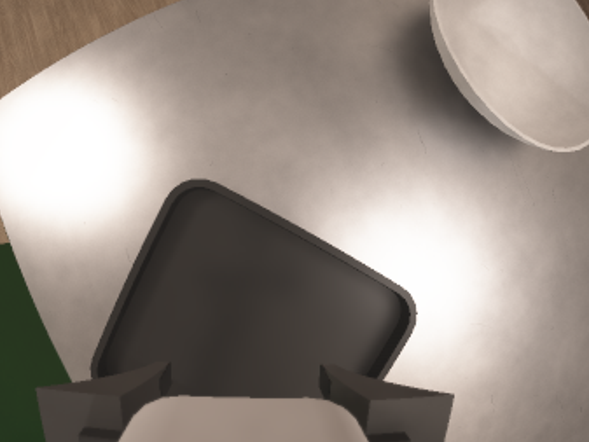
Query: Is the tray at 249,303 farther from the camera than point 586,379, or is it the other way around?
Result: point 586,379
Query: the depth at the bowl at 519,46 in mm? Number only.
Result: 291
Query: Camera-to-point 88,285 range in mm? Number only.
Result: 254
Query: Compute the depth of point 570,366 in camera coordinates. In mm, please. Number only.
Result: 301
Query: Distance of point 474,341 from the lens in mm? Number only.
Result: 287
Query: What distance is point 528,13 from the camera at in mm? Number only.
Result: 276
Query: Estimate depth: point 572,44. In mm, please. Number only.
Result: 264
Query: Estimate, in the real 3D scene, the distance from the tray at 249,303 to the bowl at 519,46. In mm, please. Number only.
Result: 331
